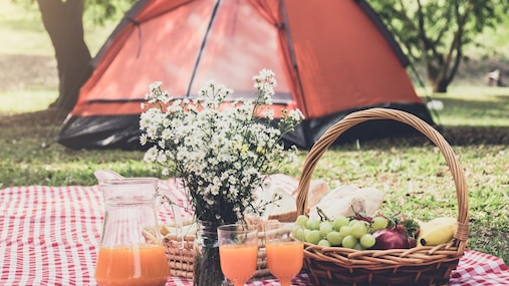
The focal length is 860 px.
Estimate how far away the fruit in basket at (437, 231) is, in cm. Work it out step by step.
Edge pixels: (418, 235), (457, 227)
Real span ≈ 14.8 cm
Span in the image = √((457 - 418)² + (235 - 227)²) = 40 px
Depth = focal length · real span / span in the image = 860 · 14.8 / 40 = 318.2 cm
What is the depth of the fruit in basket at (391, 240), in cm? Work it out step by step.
Edge pixels: (372, 247), (409, 247)
Real span ≈ 13.2 cm
Span in the image = 409 - 372 = 37 px
Depth = focal length · real span / span in the image = 860 · 13.2 / 37 = 306.8 cm
